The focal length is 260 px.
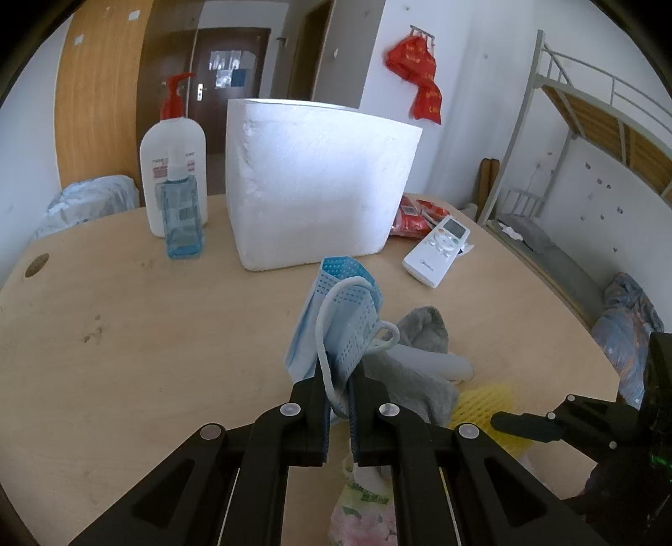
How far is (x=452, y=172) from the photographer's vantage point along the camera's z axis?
182.0 cm

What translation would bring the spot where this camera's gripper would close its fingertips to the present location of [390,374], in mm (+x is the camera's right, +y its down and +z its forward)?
(30, 11, 6)

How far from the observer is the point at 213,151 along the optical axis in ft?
9.868

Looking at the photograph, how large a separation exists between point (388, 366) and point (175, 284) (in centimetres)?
20.9

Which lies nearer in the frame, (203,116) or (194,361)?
(194,361)

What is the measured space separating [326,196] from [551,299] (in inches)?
16.44

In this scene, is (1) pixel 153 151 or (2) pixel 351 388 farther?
(1) pixel 153 151

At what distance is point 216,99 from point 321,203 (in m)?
3.801

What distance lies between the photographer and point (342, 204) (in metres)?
0.236

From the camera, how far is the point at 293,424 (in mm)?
71

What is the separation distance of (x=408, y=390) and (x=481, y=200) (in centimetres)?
247.8

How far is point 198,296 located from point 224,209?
7.11 inches

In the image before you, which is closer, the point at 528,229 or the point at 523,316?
the point at 523,316

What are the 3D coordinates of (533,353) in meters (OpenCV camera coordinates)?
(0.232, 0.072, 0.235)

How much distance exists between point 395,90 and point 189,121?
1.523 meters

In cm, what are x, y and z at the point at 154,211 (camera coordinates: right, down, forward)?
(-21.5, -9.5, 23.7)

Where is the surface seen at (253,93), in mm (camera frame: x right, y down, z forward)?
(-1182, -2775, 2684)

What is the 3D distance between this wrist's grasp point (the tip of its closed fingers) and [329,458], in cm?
6.8

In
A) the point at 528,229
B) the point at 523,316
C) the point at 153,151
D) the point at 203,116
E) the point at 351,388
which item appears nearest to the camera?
the point at 351,388

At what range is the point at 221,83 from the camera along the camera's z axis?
7.812ft

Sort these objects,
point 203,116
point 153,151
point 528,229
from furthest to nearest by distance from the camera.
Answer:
point 203,116, point 528,229, point 153,151

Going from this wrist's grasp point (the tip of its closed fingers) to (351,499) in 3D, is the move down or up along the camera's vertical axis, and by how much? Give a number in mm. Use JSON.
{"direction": "down", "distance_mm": 62}

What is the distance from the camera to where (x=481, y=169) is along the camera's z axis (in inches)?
74.71

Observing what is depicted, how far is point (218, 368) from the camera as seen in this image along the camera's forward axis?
0.168 m

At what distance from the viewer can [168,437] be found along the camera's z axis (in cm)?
12.0

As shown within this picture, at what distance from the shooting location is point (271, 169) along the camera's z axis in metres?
0.182

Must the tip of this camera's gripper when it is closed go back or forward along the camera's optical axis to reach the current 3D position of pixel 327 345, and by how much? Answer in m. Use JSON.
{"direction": "back", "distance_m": 0.027}
